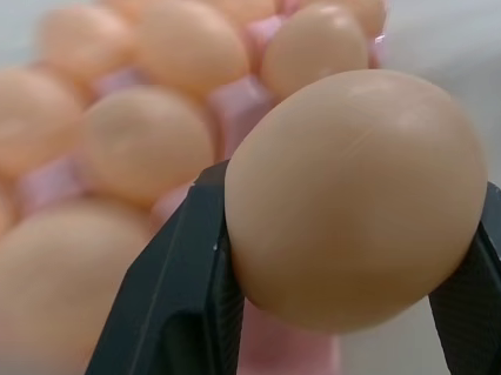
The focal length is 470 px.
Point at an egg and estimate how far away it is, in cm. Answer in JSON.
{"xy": [355, 185], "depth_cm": 6.5}
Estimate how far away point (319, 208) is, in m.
0.065
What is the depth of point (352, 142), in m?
0.066
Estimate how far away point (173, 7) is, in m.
0.168
